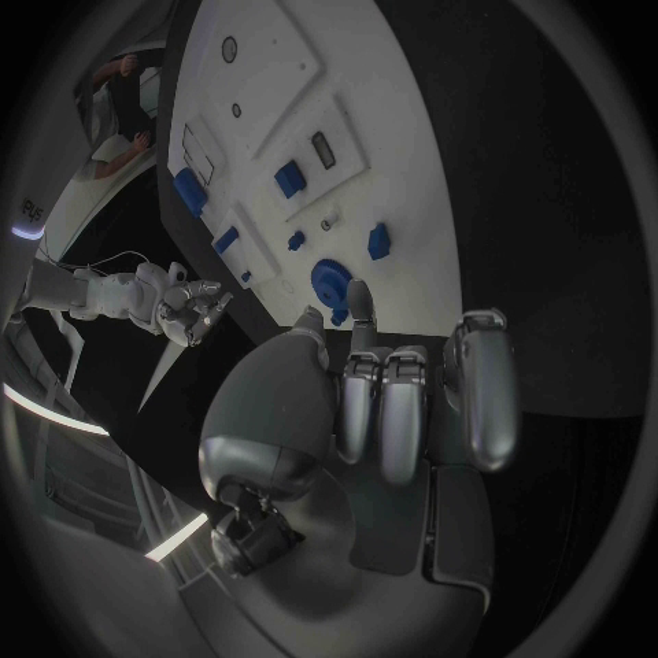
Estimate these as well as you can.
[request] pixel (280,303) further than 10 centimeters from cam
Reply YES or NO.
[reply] YES.
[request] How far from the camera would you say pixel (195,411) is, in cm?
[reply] Its depth is about 102.7 centimeters.
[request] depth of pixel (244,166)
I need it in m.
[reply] I'd say 0.170 meters.
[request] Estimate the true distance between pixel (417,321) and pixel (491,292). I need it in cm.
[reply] I get 8.8 centimeters.
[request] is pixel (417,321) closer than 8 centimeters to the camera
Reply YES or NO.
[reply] NO.
